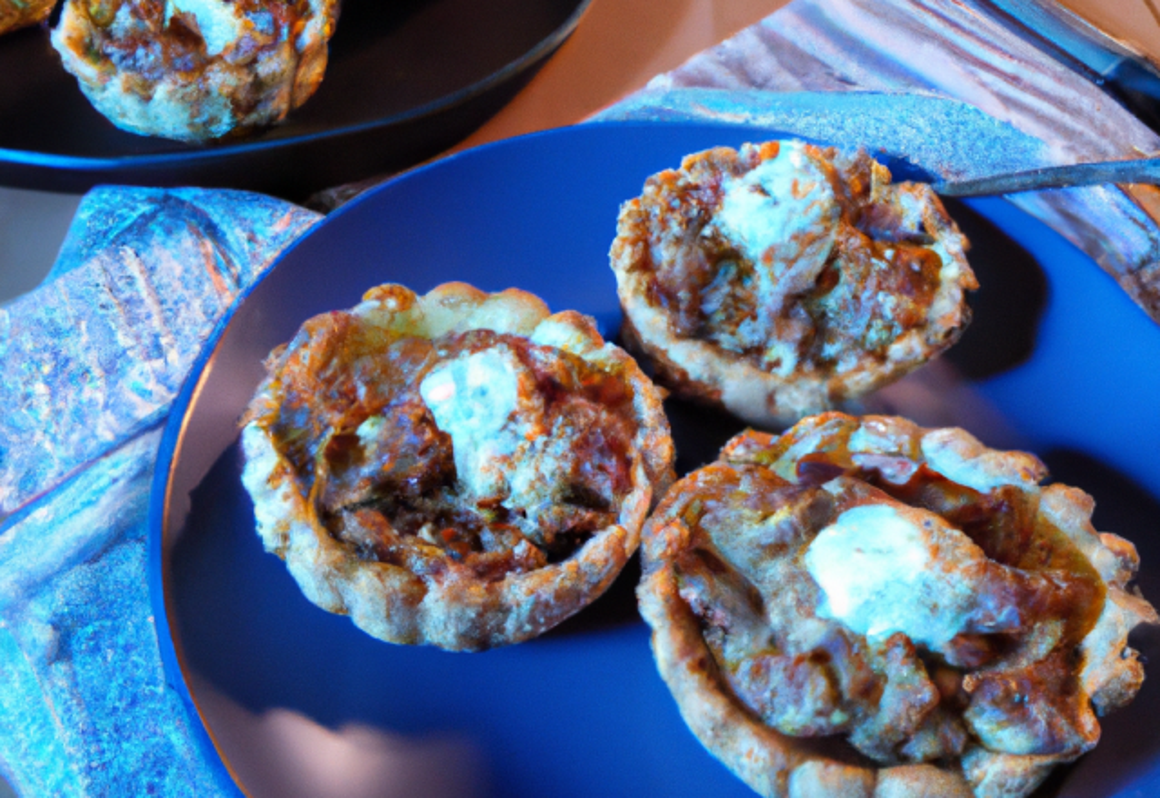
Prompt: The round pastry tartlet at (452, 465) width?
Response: Around 79 mm, I'd say.

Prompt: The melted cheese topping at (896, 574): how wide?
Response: Best guess: 30 mm.

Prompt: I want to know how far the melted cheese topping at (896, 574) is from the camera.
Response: Roughly 210 mm.

